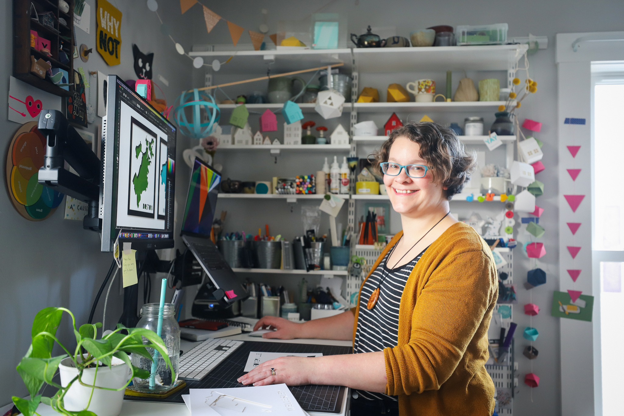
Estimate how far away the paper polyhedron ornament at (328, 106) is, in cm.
218.0
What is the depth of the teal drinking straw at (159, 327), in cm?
92.5
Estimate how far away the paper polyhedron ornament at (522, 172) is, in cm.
217.2
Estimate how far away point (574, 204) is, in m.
2.285
